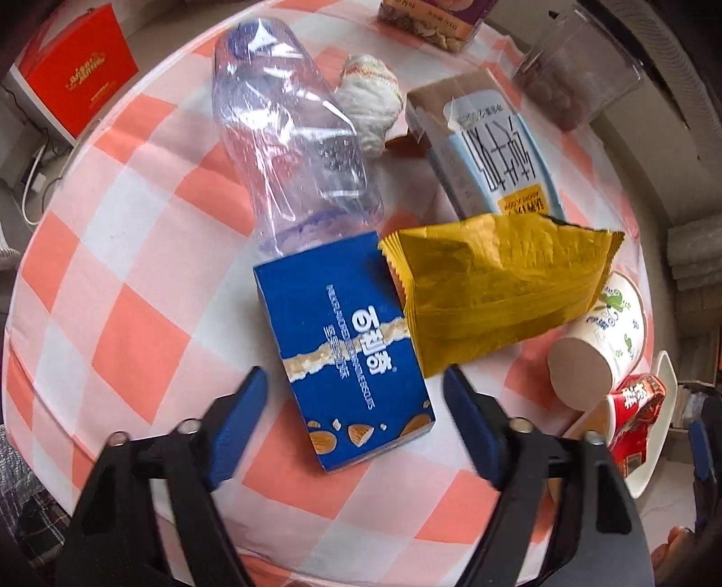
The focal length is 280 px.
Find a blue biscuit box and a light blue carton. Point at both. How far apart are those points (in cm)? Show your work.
Blue biscuit box: pixel (343, 343), depth ≈ 10.9 cm
Light blue carton: pixel (497, 154), depth ≈ 10.1 cm
Offset in the image plane ≈ 10.8 cm
Depth offset = 10.9 - 10.1 = 0.8 cm
Straight-line distance = √(offset in the image plane² + depth offset²) = √(10.8² + 0.8²) = 10.8 cm
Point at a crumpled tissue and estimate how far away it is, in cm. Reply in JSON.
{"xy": [370, 104], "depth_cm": 12.0}
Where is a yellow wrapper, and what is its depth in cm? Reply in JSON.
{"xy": [497, 289], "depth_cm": 10.5}
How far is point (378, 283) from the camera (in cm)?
11.3
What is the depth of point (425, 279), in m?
0.113
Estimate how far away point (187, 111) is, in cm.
12.9
